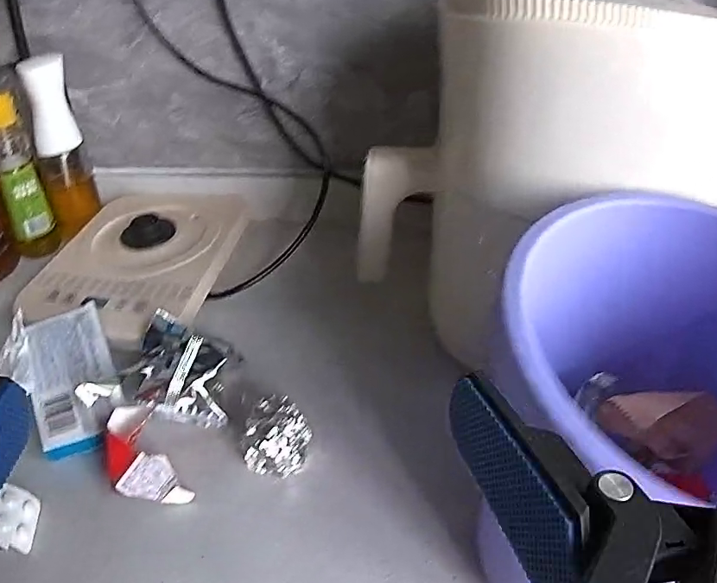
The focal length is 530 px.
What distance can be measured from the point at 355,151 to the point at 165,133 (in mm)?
207

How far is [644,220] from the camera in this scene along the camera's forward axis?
0.803 feet

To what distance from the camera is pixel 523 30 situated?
23.0 cm

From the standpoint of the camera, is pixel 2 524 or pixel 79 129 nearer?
pixel 2 524

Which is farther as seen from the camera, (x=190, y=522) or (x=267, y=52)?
(x=267, y=52)

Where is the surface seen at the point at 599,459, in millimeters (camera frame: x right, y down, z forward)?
(68, 47, 131)

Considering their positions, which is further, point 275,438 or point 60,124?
point 60,124

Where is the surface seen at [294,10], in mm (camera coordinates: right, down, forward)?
(-50, -255, 434)

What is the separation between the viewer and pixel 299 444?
30.4 cm

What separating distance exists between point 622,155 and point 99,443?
359 millimetres

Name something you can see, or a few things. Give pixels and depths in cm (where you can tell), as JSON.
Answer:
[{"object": "white air fryer", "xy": [581, 150], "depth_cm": 25.2}, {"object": "purple bucket", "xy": [703, 358]}, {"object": "blister", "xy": [11, 518], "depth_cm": 26.2}]

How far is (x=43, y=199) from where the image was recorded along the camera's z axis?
485mm

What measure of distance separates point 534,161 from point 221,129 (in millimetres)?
359

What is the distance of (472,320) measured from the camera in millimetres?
350

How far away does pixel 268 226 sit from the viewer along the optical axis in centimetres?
54.7

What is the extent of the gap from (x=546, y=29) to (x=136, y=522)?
35.0 cm

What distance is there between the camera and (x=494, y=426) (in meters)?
0.096

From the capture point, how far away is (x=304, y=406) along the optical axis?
36.0 cm
